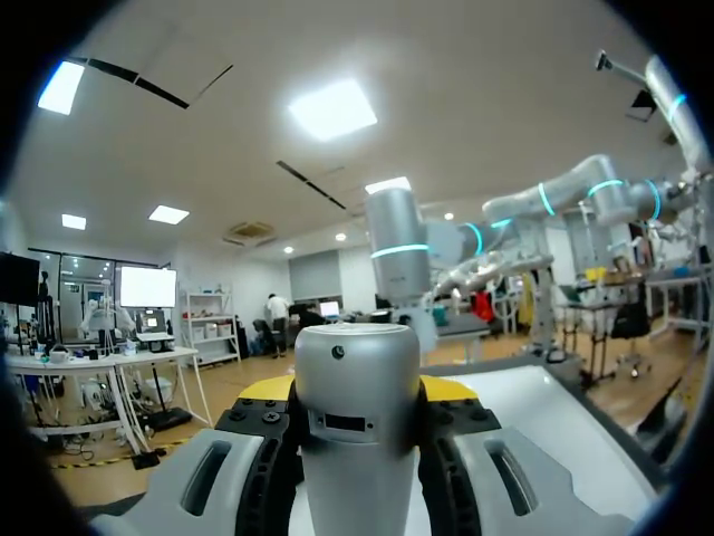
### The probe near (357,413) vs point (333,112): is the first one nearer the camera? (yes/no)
yes

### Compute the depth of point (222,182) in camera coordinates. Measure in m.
Somewhere near 2.423 m.

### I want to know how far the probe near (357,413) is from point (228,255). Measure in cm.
About 561.1 cm, straight-line.

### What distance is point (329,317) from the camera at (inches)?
That's 204.5 in.

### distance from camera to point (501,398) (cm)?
It's about 42.8 cm away.

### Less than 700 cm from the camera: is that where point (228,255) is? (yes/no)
yes

